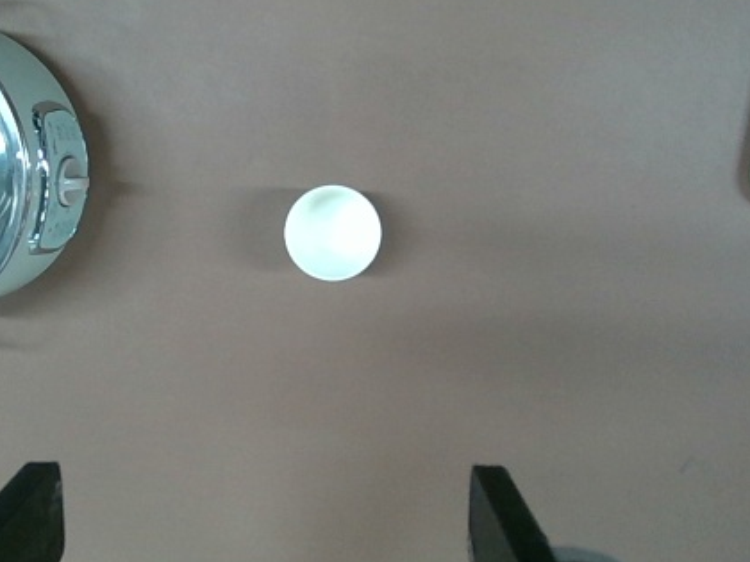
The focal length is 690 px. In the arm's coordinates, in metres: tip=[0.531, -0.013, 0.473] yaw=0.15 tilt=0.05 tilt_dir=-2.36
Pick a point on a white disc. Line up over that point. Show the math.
White disc: at (333, 234)
Where the gripper would land: (318, 256)
Gap right in the image: about 0.014 m
Gap up in the image: about 0.017 m
Image right, in the arm's axes = (cos(yaw), sin(yaw)) = (cos(0.15), sin(0.15)) = (0.989, 0.149)
Image up, in the arm's axes = (-sin(yaw), cos(yaw)) = (-0.149, 0.989)
Move = gap right * image right + gap up * image up = 0.014 * (0.989, 0.149) + 0.017 * (-0.149, 0.989) = (0.011, 0.019) m
Target = tip + move = (0.531, -0.013) + (0.011, 0.019) = (0.542, 0.006) m
Length of the move = sqrt(0.011^2 + 0.019^2) = 0.022 m
Lined up to begin with (within 0.02 m)? 0.022 >= 0.02, so no
